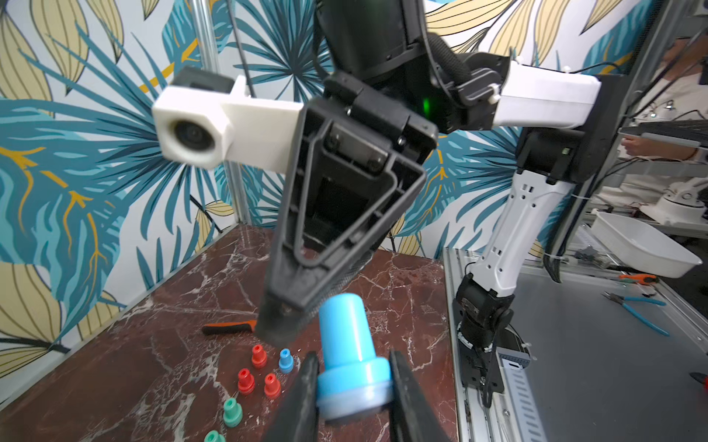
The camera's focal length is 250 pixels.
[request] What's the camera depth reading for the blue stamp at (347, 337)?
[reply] About 83 mm.
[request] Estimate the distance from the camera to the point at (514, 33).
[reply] The depth is 526 mm.
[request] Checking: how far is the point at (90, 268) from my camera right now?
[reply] It's about 515 mm away.
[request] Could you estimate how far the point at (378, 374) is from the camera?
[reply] The point at (378, 374) sits about 76 mm away.
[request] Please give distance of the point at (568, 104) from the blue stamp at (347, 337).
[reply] About 359 mm apart.
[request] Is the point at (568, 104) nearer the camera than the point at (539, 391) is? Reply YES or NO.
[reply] YES
